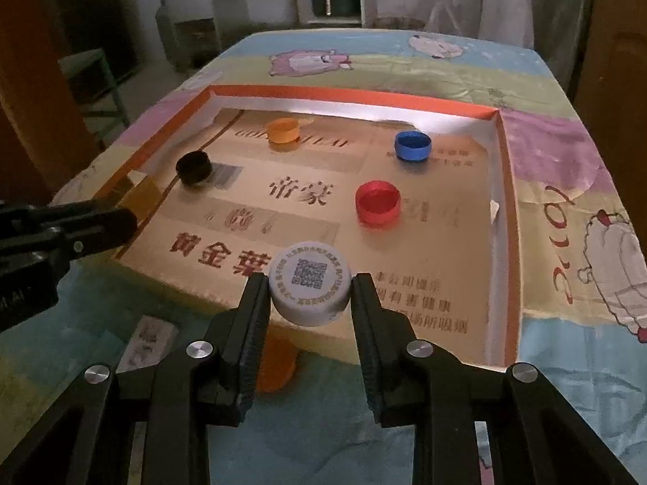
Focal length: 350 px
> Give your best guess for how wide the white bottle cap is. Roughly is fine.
Probably around 3 cm.
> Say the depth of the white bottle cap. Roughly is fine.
Around 12 cm.
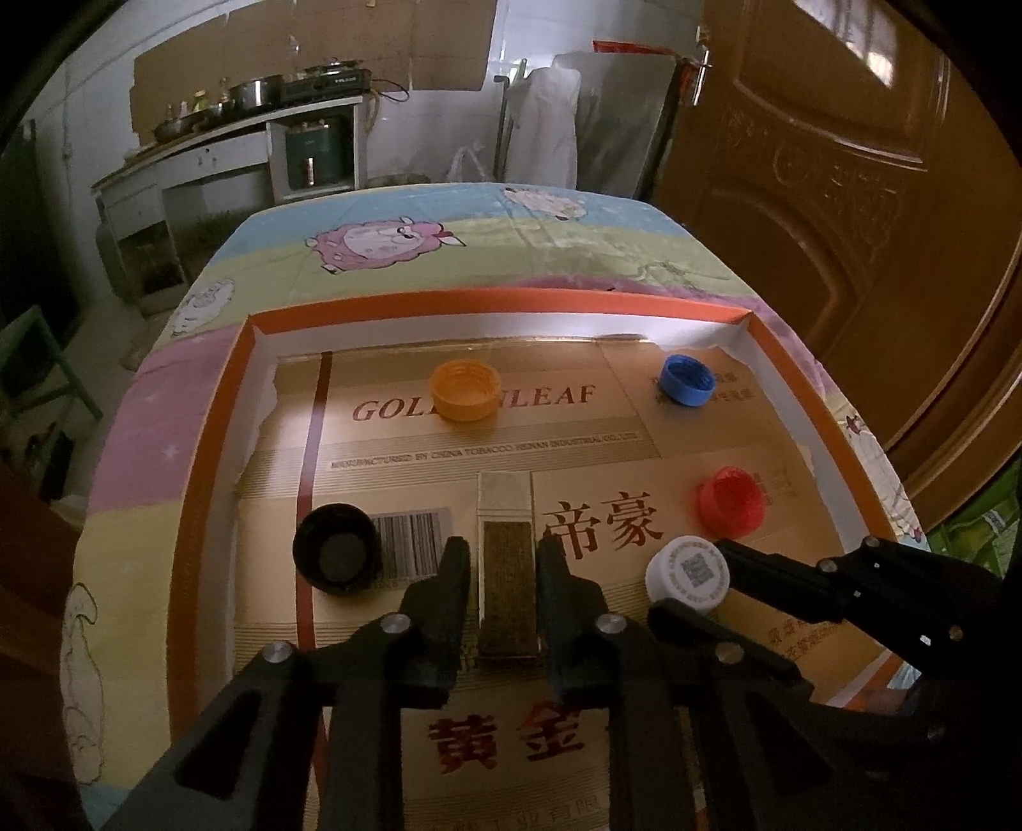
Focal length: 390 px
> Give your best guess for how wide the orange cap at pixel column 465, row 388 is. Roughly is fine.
Probably around 3 cm.
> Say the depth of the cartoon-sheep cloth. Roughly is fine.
Around 28 cm.
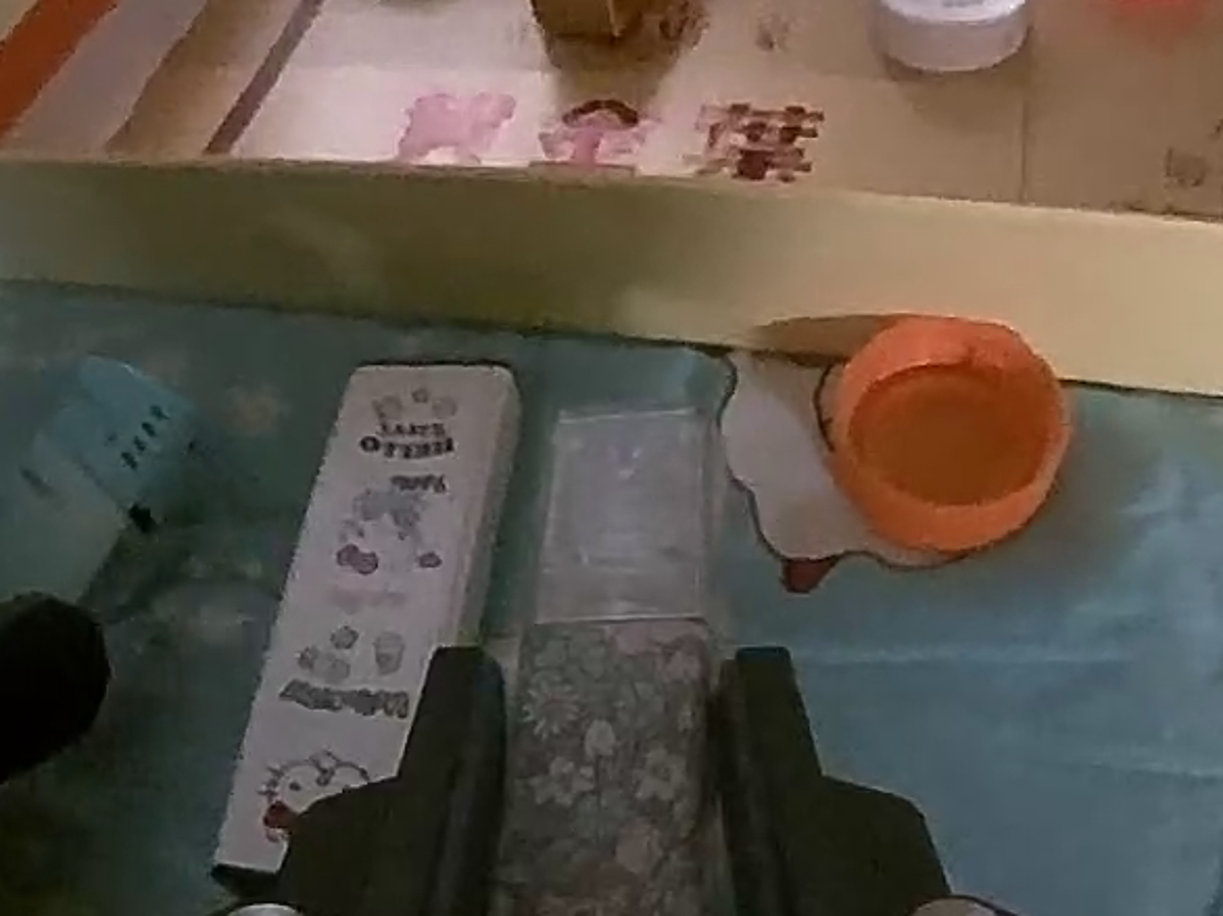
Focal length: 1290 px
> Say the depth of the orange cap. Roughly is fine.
Around 16 cm.
